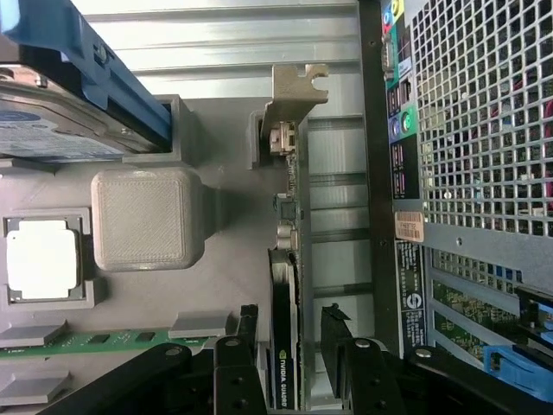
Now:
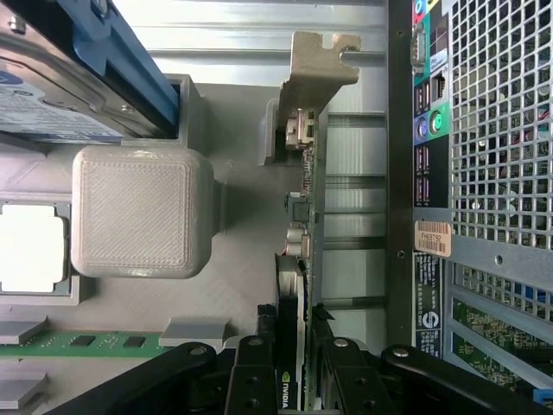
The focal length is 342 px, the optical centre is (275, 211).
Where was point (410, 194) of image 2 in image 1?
[389, 187]
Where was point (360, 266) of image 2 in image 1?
[348, 256]
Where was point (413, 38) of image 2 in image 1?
[383, 46]
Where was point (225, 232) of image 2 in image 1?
[222, 231]
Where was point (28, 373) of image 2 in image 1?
[53, 372]
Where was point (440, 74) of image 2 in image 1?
[406, 80]
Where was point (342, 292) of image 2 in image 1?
[333, 280]
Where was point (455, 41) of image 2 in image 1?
[417, 50]
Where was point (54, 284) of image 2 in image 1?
[69, 290]
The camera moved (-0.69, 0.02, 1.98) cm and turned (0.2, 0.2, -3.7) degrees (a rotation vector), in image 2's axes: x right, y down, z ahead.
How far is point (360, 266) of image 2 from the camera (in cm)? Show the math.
In image 1: (348, 256)
Lens distortion: small
Corrected for the turn = (348, 256) rotated by (-0.2, -0.2, 3.7) degrees = (344, 262)
Shift in x = 344 - 360 = -16 px
Pixels from centre = 344 - 275 = 69 px
Depth = (focal length * move right - pixels from centre * move ahead) / shift = (342 * (-0.69) - 69 * 1.98) / (-16) = (-235.98 - 136.62) / (-16) = -372.6 / (-16) = 23.3 cm
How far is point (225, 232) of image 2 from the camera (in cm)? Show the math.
In image 1: (222, 231)
Lens distortion: small
Corrected for the turn = (222, 231) rotated by (-0.2, -0.2, 3.7) degrees = (220, 229)
Shift in x = 220 - 225 = -5 px, too small to triangulate
Estimated depth ≈ 21.4 cm
